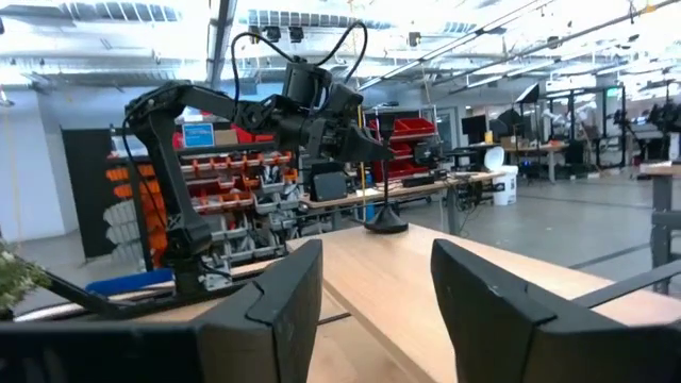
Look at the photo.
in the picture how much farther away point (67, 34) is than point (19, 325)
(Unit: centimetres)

about 374 centimeters

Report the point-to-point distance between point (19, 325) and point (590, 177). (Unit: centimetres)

about 649 centimeters

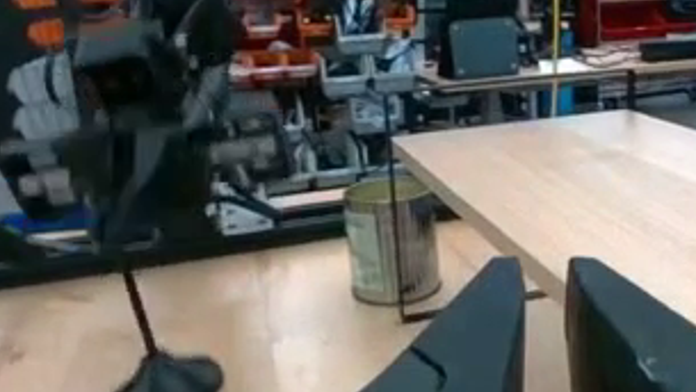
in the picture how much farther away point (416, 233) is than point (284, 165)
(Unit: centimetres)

about 12 centimeters

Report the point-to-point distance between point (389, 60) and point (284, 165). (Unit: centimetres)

about 216 centimeters

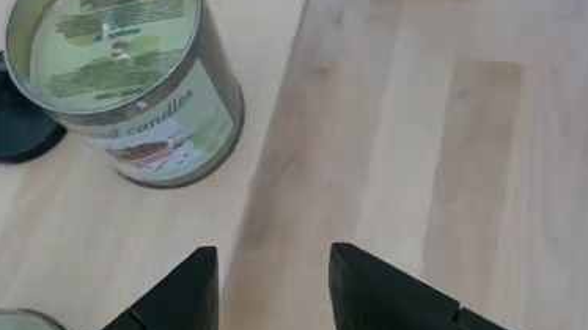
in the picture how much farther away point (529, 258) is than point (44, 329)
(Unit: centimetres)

about 16 centimeters

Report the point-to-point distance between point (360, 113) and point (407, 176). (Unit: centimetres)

about 6 centimeters

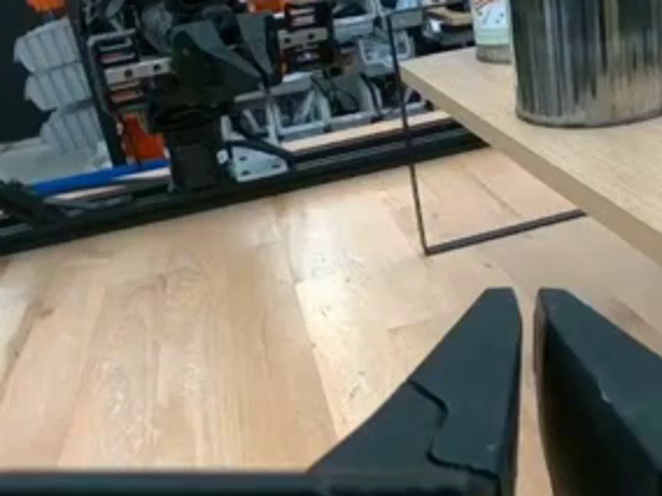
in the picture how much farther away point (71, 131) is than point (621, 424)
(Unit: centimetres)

about 312 centimeters

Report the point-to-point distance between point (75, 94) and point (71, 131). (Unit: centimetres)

about 17 centimeters

